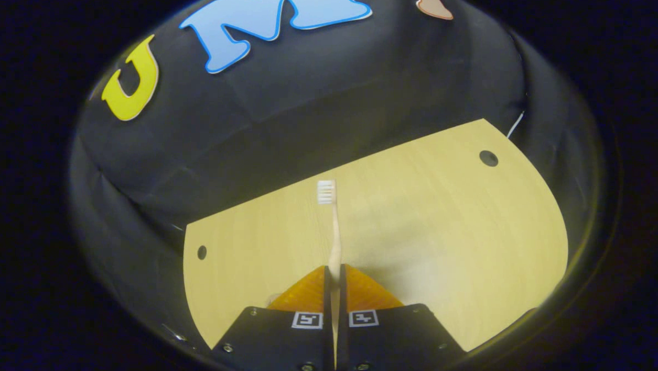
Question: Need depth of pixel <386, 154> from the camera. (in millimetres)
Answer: Close to 438 mm.

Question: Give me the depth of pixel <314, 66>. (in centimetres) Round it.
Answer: Roughly 32 cm.

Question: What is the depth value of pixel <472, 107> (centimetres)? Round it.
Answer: Depth: 43 cm.

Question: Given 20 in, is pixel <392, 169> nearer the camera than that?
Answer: Yes

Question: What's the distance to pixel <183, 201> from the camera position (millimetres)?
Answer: It's 578 mm away.

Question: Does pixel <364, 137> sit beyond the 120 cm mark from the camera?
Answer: No

